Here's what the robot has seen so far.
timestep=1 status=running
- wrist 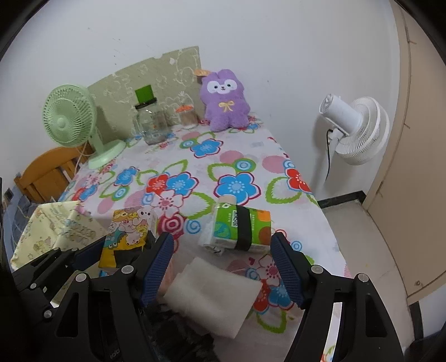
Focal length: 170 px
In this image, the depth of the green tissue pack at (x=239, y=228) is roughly 19.2 centimeters.
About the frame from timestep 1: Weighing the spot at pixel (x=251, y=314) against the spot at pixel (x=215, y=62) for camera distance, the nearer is the spot at pixel (x=251, y=314).
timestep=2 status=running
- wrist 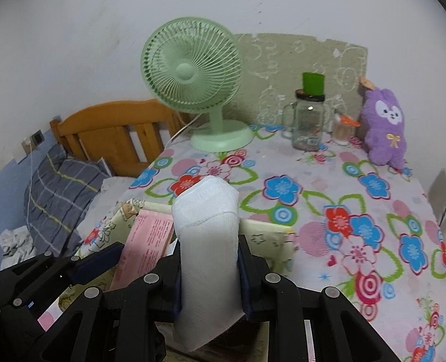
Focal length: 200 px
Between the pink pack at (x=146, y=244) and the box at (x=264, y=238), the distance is 10.9 centimeters.
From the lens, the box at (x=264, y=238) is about 18.2 centimeters away.
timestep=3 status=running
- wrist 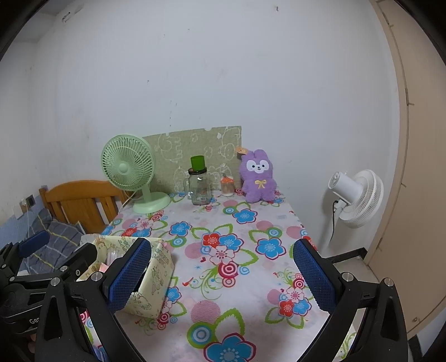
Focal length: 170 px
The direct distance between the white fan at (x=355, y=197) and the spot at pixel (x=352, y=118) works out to 41.0 centimeters.
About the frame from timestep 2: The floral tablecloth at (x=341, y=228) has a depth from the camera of 26.8 centimeters.
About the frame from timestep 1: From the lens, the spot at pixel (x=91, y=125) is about 37.4 centimeters away.
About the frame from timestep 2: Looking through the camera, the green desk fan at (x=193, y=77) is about 33.3 centimeters away.
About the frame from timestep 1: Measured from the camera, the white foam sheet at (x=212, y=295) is 15.3 centimeters away.
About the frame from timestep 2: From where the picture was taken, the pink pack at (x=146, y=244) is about 14.7 centimeters away.
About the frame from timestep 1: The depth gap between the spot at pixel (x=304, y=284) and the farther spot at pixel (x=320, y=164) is 73.2 centimeters.
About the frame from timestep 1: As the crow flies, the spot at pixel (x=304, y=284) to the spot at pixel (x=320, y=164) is 89.6 centimeters.
